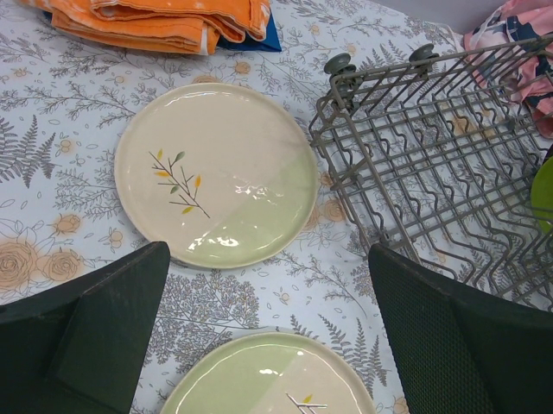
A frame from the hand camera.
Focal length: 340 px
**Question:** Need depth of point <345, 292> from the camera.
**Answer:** ~360mm.

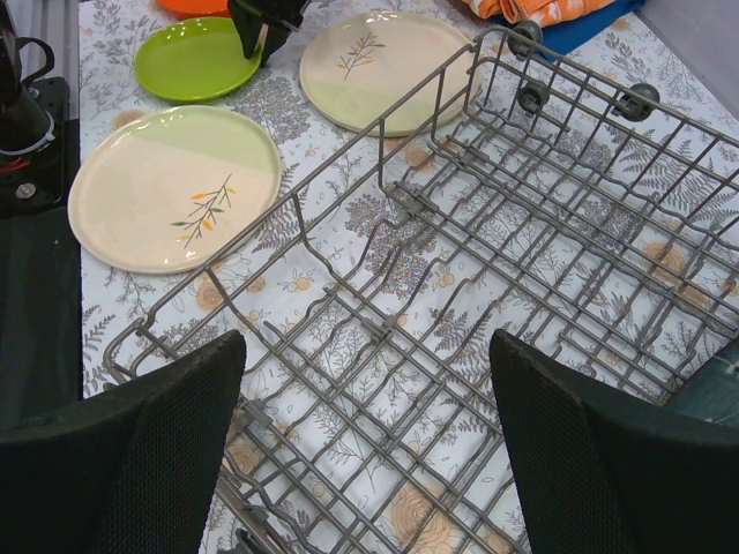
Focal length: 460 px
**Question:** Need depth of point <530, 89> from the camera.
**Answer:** ~460mm.

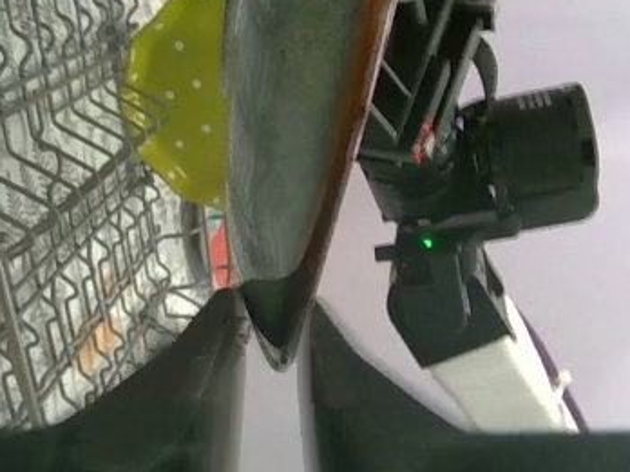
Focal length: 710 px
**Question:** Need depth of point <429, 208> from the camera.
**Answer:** ~377mm.

